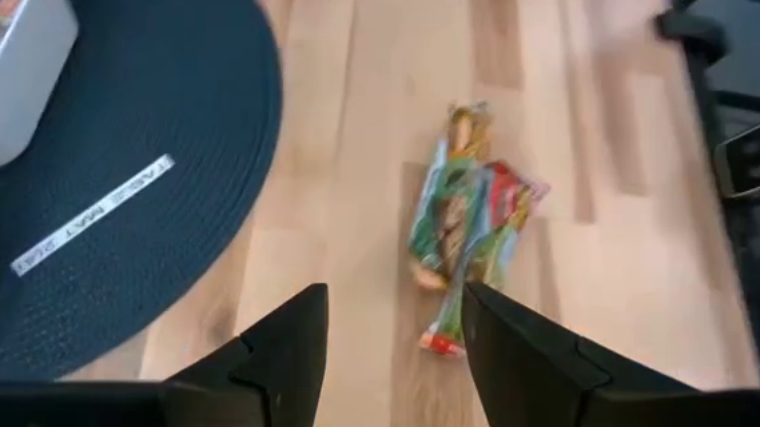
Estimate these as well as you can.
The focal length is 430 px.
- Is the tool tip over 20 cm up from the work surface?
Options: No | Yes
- No
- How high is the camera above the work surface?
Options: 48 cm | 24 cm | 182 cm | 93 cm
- 24 cm
